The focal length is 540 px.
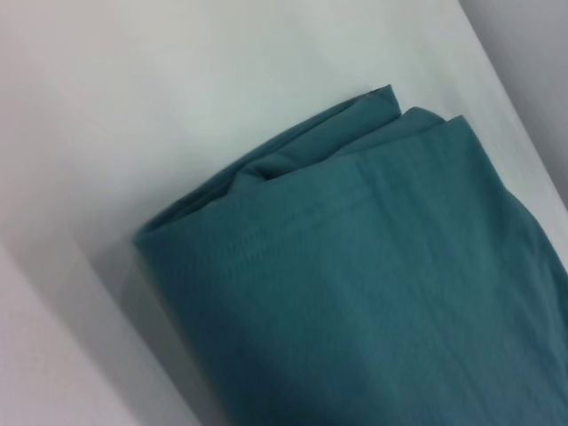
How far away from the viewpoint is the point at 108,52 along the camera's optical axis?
212mm

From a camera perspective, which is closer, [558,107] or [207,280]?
[207,280]

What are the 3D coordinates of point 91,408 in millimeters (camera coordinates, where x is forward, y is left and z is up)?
(157, 53, -55)

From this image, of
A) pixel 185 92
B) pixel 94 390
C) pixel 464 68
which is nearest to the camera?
pixel 94 390

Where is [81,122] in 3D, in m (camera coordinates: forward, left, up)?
(0.191, 0.069, 0.033)

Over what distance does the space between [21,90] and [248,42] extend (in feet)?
0.451

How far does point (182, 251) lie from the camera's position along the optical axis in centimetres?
17.0

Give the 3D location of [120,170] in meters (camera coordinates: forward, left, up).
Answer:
(0.195, 0.057, 0.016)

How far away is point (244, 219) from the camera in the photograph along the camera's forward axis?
179 mm

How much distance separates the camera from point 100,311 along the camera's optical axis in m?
0.169

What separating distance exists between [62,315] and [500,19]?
65.1 centimetres

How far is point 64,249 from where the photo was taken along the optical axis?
0.553ft

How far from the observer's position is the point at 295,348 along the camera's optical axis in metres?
0.176

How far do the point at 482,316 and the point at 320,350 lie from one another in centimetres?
12.7

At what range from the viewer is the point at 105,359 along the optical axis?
0.541ft

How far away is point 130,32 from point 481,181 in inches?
8.30

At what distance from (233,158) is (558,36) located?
54.7 cm

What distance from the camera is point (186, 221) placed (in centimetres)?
17.1

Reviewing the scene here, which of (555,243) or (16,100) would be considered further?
(555,243)

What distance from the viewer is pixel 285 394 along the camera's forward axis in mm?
176

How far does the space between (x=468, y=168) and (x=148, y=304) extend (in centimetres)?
21.2

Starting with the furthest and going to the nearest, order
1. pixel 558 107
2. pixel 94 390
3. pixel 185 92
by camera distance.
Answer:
pixel 558 107 > pixel 185 92 > pixel 94 390

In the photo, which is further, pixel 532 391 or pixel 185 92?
pixel 532 391
